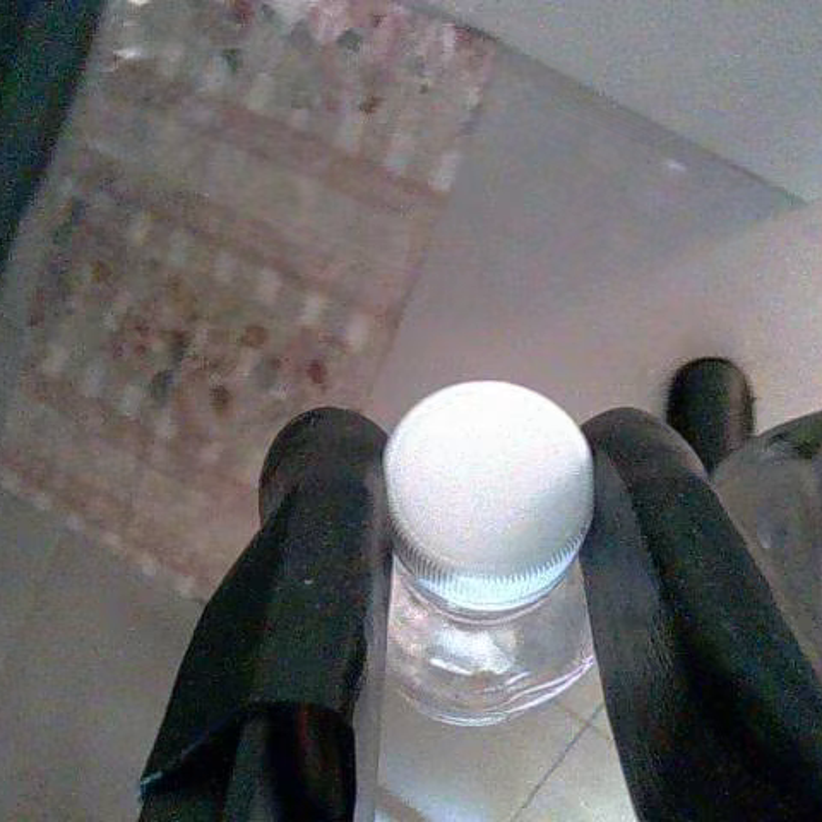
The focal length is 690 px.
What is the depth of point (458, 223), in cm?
64.2
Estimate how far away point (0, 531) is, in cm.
83.6
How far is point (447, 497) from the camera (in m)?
0.086
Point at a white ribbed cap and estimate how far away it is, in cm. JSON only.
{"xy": [487, 463], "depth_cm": 8.9}
